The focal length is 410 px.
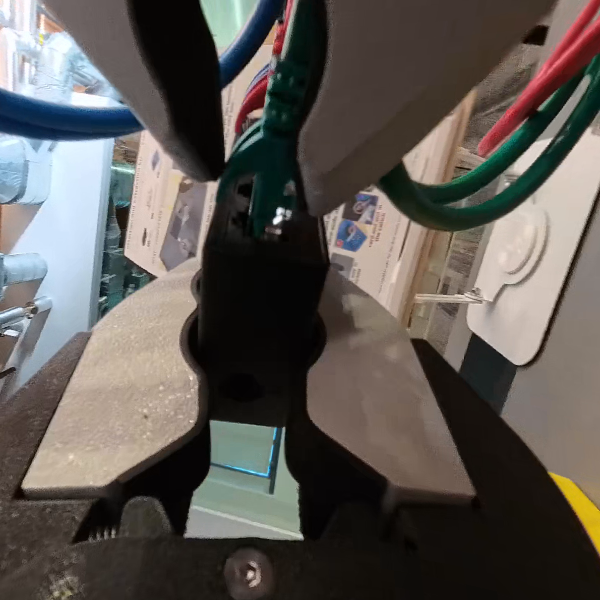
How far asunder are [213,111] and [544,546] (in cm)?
8.2

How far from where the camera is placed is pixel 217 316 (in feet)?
0.271

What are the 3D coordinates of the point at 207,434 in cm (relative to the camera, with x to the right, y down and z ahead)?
(-1.8, 2.6, 7.6)

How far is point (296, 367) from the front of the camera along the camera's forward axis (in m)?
0.093

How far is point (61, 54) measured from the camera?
230.5cm

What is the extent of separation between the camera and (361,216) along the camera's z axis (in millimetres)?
397

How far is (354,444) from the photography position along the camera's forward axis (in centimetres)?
7.2

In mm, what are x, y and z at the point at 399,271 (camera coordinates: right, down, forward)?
(86, -26, 378)

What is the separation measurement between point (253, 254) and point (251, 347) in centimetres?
2.3

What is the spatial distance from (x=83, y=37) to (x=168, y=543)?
6.7cm

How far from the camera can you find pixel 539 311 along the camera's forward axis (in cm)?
40.9

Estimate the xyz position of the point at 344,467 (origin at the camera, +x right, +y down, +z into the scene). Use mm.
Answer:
(7, 28, 69)

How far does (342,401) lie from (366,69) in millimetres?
56

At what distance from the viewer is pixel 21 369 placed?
9.846ft

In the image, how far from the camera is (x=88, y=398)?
73 mm

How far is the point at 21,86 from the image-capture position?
246.0 centimetres
